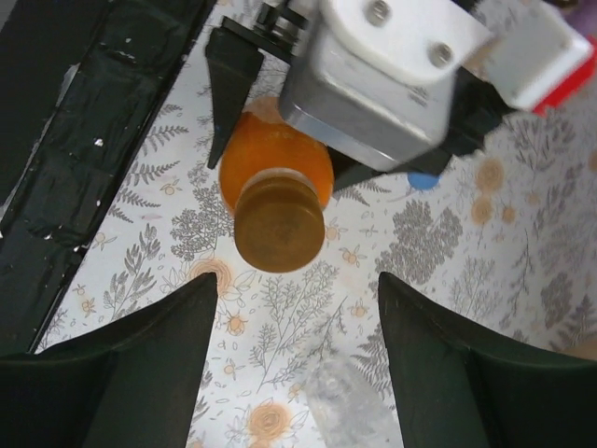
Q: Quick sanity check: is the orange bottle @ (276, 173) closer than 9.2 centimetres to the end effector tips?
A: Yes
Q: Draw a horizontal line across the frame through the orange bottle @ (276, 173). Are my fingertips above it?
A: No
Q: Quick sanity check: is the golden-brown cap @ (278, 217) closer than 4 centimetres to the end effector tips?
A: Yes
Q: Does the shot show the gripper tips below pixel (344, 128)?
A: Yes
